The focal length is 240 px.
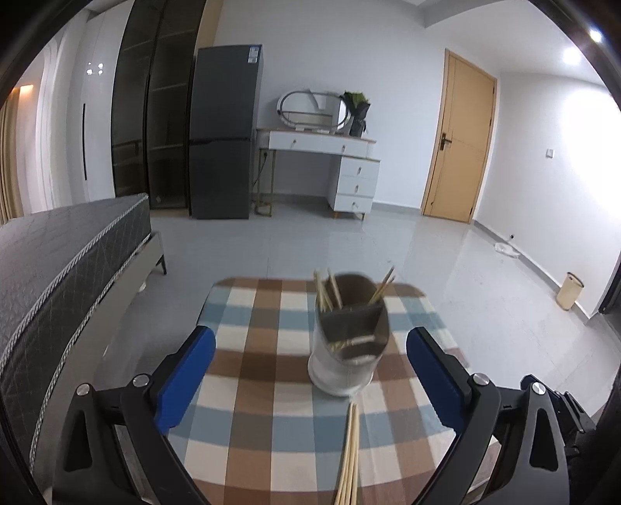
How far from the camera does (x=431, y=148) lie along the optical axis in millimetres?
2186

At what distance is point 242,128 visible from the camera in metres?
1.462

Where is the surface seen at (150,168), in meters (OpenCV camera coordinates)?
(-1.325, -0.805, 1.554)

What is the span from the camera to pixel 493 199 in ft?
7.685

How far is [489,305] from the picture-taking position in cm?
119.7

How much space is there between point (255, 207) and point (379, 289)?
1964 millimetres

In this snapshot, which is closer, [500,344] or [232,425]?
[232,425]

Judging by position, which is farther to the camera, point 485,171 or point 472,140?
point 485,171

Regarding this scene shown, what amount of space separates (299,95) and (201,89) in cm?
90.4

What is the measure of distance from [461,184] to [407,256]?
174.5 centimetres

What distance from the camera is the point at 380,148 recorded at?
2.163 metres

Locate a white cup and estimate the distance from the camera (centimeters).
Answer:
(345,354), 31.9 centimeters

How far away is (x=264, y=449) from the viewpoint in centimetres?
26.6

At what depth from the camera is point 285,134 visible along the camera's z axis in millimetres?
1572

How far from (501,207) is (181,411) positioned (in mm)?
3339

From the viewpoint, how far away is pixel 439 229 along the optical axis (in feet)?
7.546

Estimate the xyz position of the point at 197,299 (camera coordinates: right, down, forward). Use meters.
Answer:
(-0.521, 0.159, 1.021)

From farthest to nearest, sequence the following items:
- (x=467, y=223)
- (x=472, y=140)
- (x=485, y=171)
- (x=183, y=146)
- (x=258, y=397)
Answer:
(x=467, y=223) > (x=485, y=171) > (x=472, y=140) > (x=183, y=146) > (x=258, y=397)

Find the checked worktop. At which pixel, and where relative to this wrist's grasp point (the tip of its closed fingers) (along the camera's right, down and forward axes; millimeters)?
[255, 310], offset (-119, 68, 390)
